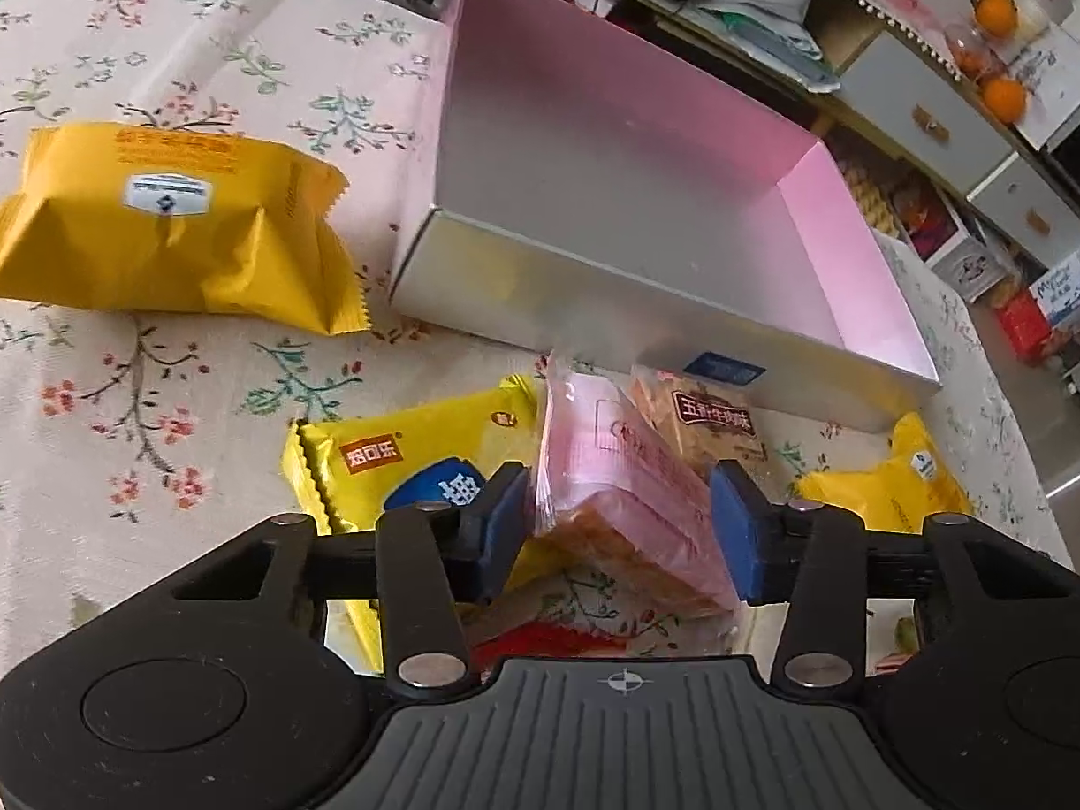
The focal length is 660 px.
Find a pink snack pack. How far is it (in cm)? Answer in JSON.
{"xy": [623, 504], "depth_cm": 13.5}
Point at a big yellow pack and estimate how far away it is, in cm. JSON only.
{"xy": [117, 217], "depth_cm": 12.7}
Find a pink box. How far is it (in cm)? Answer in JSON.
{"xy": [604, 204], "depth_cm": 30.2}
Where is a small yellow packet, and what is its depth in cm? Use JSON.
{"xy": [893, 496], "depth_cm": 23.1}
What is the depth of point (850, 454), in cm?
29.4
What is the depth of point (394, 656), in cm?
6.1
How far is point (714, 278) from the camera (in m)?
0.320
